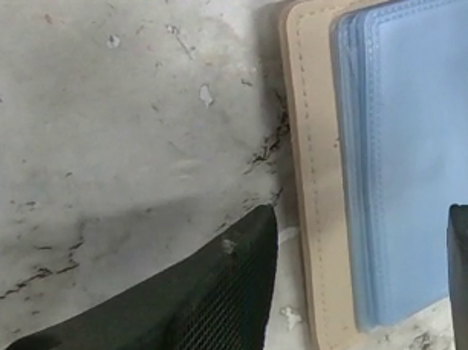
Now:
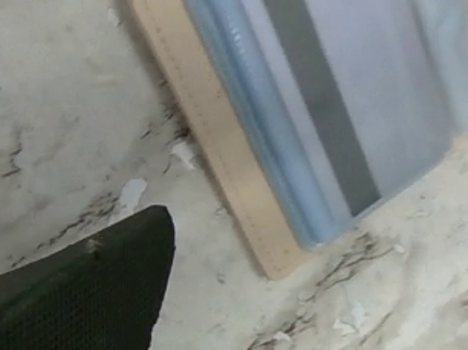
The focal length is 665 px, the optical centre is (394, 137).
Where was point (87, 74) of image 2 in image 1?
[169, 159]
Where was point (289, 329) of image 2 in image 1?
out of view
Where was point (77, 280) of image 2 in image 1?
on the gripper
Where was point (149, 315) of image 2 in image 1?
on the gripper
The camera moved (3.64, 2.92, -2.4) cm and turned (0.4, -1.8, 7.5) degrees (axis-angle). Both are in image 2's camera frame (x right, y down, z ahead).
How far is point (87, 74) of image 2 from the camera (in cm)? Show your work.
In image 1: (169, 159)
Lens distortion: small
With the camera's turn undone = (169, 159) rotated by (-0.4, 1.8, -7.5) degrees = (197, 191)
Parallax in y = 191 - 74 = 117 px
Pixels from centre = 191 - 137 = 54 px
Depth = (focal length · move down - pixels from centre · move ahead) / parallax = (665 · 2.92 - 54 · (-2.4)) / 117 = (1941.8 - (-129.6)) / 117 = 2071.4 / 117 = 17.7 cm
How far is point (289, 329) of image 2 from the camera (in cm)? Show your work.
In image 1: out of view, so can't triangulate
Estimated depth ≈ 23.2 cm
